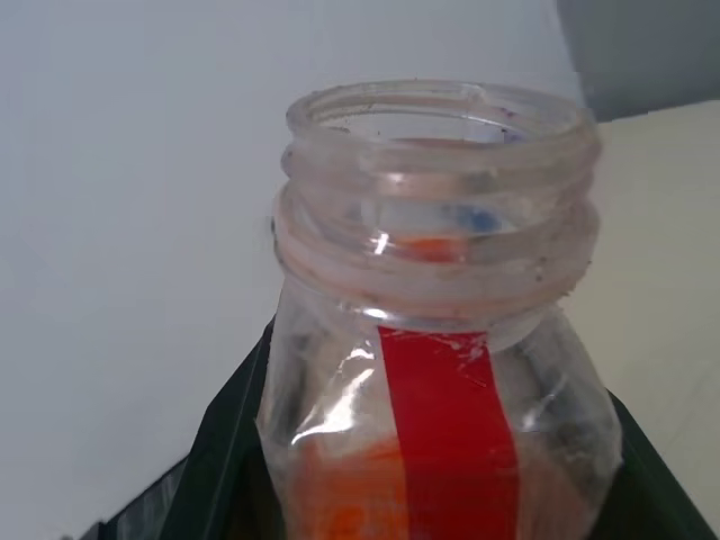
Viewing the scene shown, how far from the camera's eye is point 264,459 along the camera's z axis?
64mm

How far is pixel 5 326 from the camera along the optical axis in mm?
449

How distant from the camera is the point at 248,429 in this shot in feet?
0.206

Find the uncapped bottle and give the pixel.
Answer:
[438,371]

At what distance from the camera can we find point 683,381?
0.987 ft
